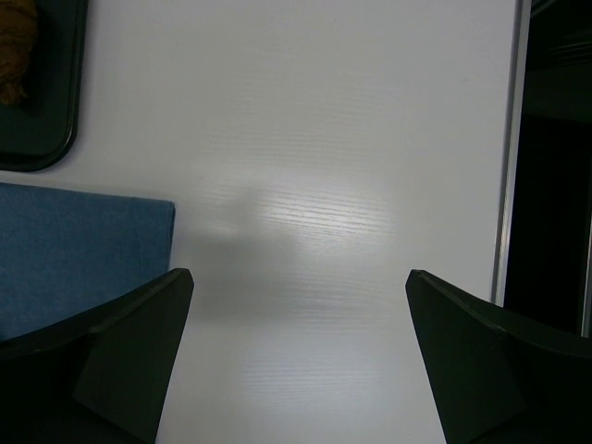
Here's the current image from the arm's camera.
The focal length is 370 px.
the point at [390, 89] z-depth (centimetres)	34
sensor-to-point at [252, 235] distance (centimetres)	32
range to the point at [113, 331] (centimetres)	9
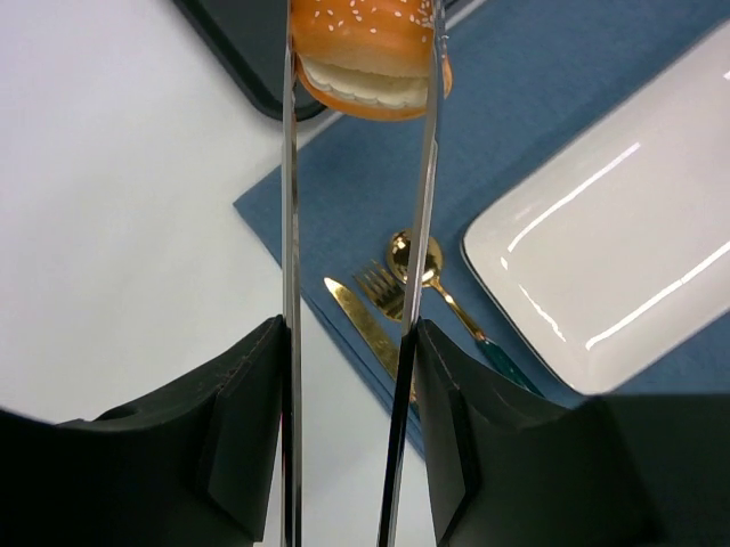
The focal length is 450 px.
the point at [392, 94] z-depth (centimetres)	18
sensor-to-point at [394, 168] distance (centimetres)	34
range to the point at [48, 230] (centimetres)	36
